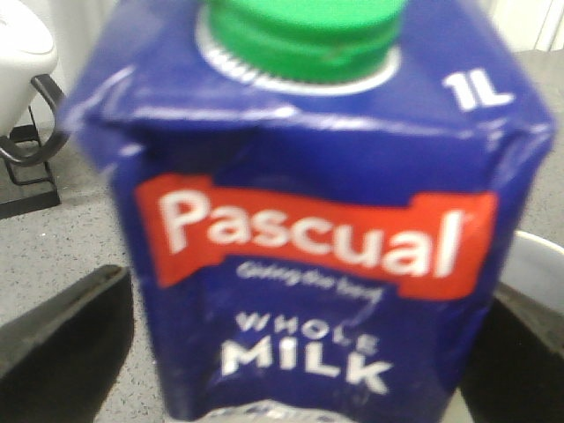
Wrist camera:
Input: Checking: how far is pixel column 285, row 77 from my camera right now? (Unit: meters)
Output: Pixel column 285, row 77 sits about 0.061 meters away.
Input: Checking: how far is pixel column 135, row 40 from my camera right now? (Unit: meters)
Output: Pixel column 135, row 40 sits about 0.066 meters away.
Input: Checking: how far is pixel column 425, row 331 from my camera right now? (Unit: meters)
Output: Pixel column 425, row 331 sits about 0.067 meters away.
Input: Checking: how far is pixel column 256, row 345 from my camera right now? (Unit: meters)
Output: Pixel column 256, row 345 sits about 0.070 meters away.
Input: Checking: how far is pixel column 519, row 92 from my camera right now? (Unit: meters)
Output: Pixel column 519, row 92 sits about 0.128 meters away.
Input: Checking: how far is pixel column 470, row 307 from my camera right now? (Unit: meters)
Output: Pixel column 470, row 307 sits about 0.066 meters away.
